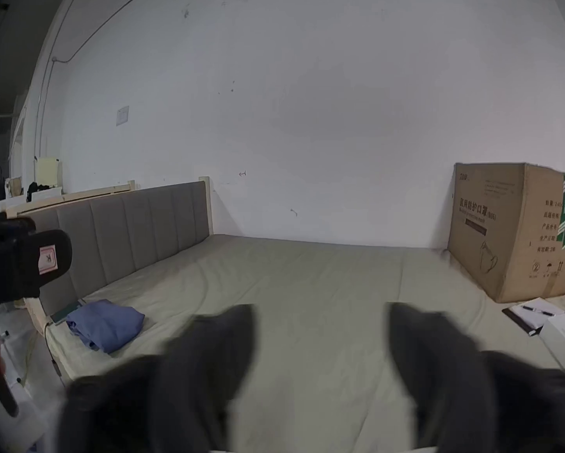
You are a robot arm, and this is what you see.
what's the real distance the point at column 252, row 285 to the point at column 411, row 59
A) 2458 mm
B) 1402 mm
B
Depth to the point at column 298, row 92, please.
A) 1126 mm
B) 554 mm
A
How much distance separates the camera from the point at column 326, row 255?
A) 579 mm
B) 1081 mm
B
Is the point at column 413, row 111 in excess of 700 mm from the lens?
A) No
B) Yes
B
the point at column 325, row 267 further from lens than the point at column 252, row 285
A) No
B) Yes
B
